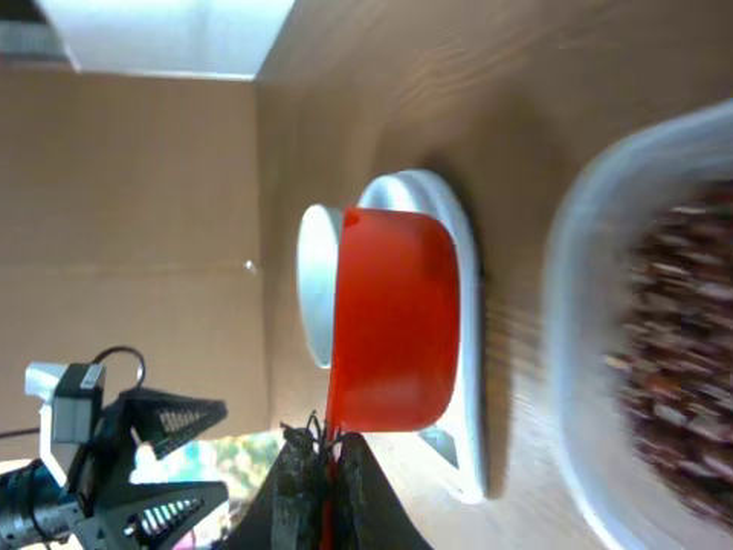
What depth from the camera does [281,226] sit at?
901 millimetres

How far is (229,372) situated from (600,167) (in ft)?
3.546

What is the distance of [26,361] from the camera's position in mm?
946

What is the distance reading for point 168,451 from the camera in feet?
1.360

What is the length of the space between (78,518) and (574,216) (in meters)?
0.345

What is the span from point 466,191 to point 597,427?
20.6cm

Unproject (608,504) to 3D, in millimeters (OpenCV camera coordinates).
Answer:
(70, 67, 148)

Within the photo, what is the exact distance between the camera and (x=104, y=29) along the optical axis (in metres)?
0.760

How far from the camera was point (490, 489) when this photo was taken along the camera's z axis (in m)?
0.327

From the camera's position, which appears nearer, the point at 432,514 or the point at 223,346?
the point at 432,514

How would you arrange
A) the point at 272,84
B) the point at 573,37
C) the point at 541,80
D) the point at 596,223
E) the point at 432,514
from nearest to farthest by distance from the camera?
the point at 596,223 → the point at 573,37 → the point at 541,80 → the point at 432,514 → the point at 272,84

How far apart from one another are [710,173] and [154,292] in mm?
1052

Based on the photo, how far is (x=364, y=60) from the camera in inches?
19.33

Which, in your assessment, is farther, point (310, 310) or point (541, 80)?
point (310, 310)

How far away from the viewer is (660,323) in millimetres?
147

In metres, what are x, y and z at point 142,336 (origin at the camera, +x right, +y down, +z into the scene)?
(-0.480, 0.133, 1.031)

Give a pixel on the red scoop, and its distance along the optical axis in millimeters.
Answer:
(393, 323), 110 millimeters

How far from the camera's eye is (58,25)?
73.1cm
